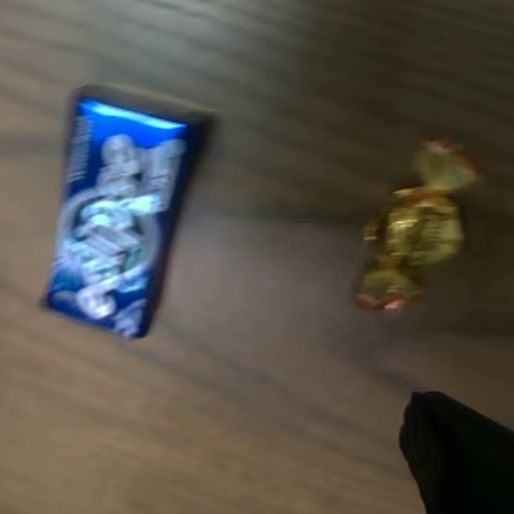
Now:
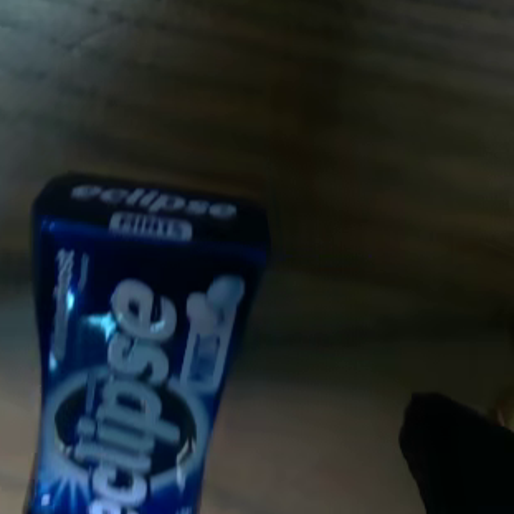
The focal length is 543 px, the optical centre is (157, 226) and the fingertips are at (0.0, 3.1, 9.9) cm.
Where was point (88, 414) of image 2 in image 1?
[83, 221]
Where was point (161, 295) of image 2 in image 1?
[133, 146]
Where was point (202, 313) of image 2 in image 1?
[159, 159]
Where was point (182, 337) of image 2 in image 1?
[145, 174]
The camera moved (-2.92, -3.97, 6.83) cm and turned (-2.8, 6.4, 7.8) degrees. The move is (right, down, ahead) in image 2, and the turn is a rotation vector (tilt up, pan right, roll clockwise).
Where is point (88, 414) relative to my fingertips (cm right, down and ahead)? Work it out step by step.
Match in image 1: (83, 221)
Lens distortion: small
Corrected for the turn = (83, 221) rotated by (2.8, -6.4, -7.8) degrees = (18, 209)
Parallax in y = 209 - 414 = -205 px
Pixels from centre = 209 - 226 = -17 px
Depth = (focal length × move down - pixels from centre × move ahead) / parallax = (543 × (-3.97) - (-17) × 6.83) / (-205) = (-2155.71 - (-116.11)) / (-205) = -2039.6 / (-205) = 9.9 cm
Right of the camera = (x - centre x) × depth / focal length = (88 - 157) × 9.9 / 543 = -1.3 cm
Down from the camera = (y - centre y) × depth / focal length = (414 - 226) × 9.9 / 543 = 3.4 cm
Offset = (right, down, depth) - fingertips = (-1.3, 3.4, 9.9) - (0.0, 3.1, 9.9) = (-1.3, 0.3, 0.0) cm
Would the fingertips close on that exact spot? yes
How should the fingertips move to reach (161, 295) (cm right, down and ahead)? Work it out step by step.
Match in image 1: (133, 146)
Lens distortion: small
Corrected for the turn = (133, 146) rotated by (2.8, -6.4, -7.8) degrees = (59, 126)
Parallax in y = 126 - 295 = -169 px
Pixels from centre = 126 - 226 = -100 px
Depth = (focal length × move down - pixels from centre × move ahead) / parallax = (543 × (-3.97) - (-100) × 6.83) / (-169) = (-2155.71 - (-683)) / (-169) = -1472.71 / (-169) = 8.7 cm
Right of the camera = (x - centre x) × depth / focal length = (161 - 157) × 8.7 / 543 = 0.1 cm
Down from the camera = (y - centre y) × depth / focal length = (295 - 226) × 8.7 / 543 = 1.1 cm
Offset = (right, down, depth) - fingertips = (0.1, 1.1, 8.7) - (0.0, 3.1, 9.9) = (0.1, -2.0, -1.2) cm
Would the fingertips close on that exact spot? no
